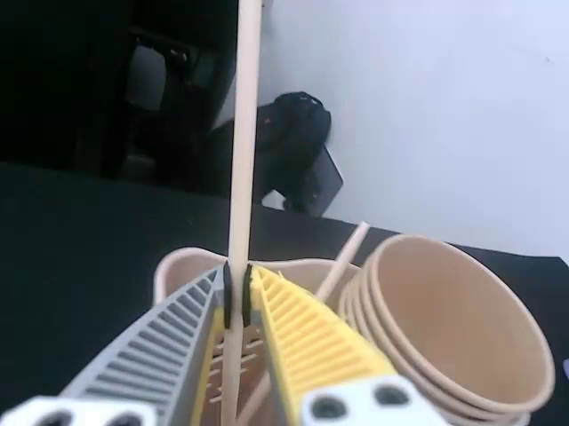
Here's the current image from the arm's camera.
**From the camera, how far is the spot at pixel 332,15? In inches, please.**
The depth is 49.4 in.

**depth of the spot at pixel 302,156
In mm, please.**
Somewhere near 1291 mm.

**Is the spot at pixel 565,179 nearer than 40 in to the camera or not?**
yes

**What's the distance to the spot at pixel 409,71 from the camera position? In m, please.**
It's 1.007 m away.

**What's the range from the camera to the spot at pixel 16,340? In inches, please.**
About 10.2 in.

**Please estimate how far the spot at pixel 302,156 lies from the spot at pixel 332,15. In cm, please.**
Roughly 44.1 cm in a straight line.

